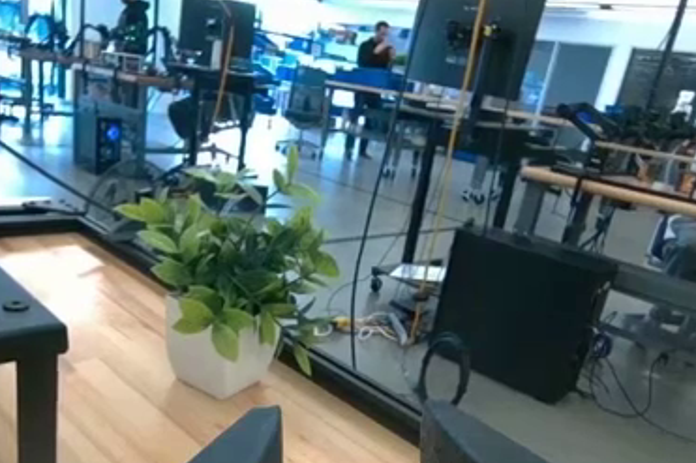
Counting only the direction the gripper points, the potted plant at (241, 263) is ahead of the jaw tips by 12.1 inches.
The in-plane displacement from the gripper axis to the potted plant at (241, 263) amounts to 2.0 inches left and 2.0 inches down.
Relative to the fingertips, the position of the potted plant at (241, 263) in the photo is higher.
